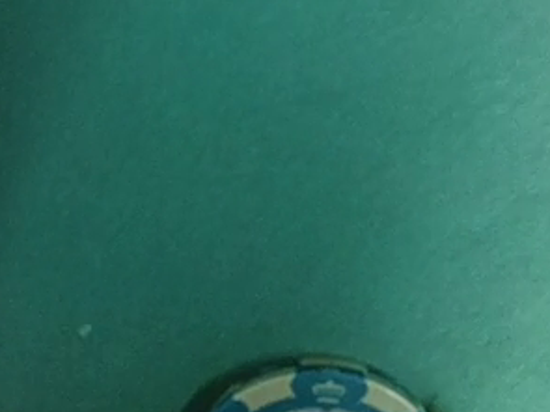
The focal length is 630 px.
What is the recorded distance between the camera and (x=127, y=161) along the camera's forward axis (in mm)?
91

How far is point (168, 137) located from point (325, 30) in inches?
1.07

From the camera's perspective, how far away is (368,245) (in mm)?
92

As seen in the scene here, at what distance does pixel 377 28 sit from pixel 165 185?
3.8 cm

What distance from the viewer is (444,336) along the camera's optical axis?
0.310 ft

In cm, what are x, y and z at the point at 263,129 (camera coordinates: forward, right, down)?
(8.9, -0.2, -1.1)

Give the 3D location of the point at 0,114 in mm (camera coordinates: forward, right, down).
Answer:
(90, -42, -13)

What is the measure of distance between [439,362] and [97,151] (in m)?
0.06

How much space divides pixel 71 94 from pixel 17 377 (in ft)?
0.16

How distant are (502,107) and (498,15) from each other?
14 mm

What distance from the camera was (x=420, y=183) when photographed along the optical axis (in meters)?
0.09

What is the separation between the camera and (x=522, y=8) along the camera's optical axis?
85 mm

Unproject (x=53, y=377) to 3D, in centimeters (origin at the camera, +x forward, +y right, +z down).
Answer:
(9.8, -3.7, 2.9)

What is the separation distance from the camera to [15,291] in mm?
95

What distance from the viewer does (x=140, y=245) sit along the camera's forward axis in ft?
0.31

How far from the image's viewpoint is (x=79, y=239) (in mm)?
93

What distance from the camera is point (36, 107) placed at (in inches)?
3.53

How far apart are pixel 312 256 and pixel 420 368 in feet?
0.08
